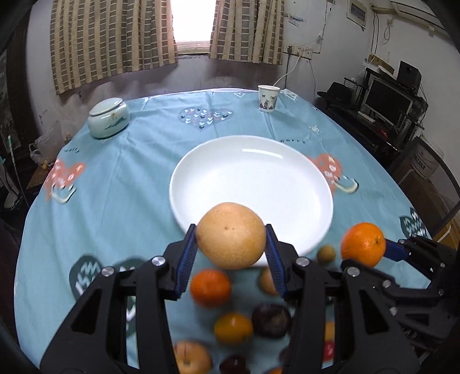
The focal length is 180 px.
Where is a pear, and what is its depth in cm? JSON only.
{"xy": [230, 235], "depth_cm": 9.7}
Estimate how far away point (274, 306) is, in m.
0.153
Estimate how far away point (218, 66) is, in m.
0.966
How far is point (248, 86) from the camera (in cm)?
111.0
